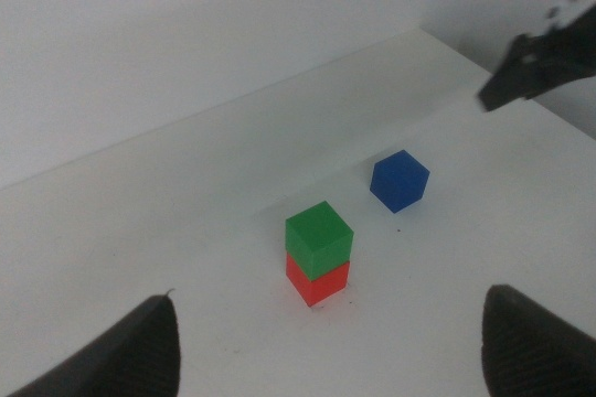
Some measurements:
Query: whats the distance gripper tips -> the green cube @ (318,232)
Result: ~36.9 centimetres
